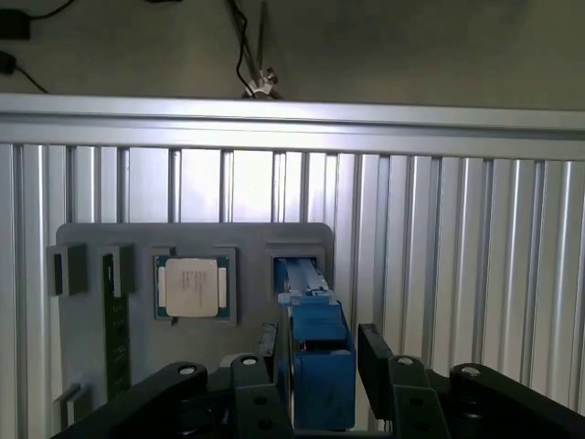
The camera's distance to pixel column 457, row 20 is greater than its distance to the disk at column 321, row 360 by 97.0 cm.
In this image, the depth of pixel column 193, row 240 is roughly 26.5 cm.
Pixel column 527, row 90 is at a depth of 109.4 cm.
